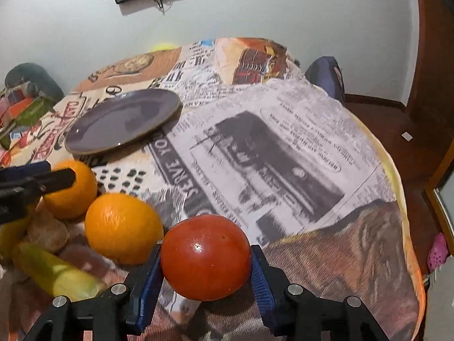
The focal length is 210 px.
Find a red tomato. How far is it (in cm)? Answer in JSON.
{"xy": [206, 257], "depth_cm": 9.2}
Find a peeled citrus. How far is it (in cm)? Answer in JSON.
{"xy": [48, 229], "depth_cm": 17.2}
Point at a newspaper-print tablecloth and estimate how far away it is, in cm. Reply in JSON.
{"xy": [277, 153], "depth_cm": 20.5}
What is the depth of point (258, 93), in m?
0.277
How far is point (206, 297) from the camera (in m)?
0.094
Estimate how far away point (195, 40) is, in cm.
101.1
